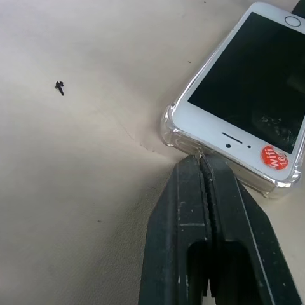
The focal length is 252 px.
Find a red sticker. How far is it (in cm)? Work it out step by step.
Pixel: (274, 157)
Edges: (262, 150), (285, 167)
Size in pixels = √((285 − 262)² + (167 − 150)²) = 29 px
Actual size ≈ 1.2 cm
Depth = focal length × actual size / size in pixels = 252 × 1.2 / 29 = 10.4 cm
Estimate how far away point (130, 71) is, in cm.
12.5
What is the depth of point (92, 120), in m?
0.108
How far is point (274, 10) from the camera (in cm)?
15.0
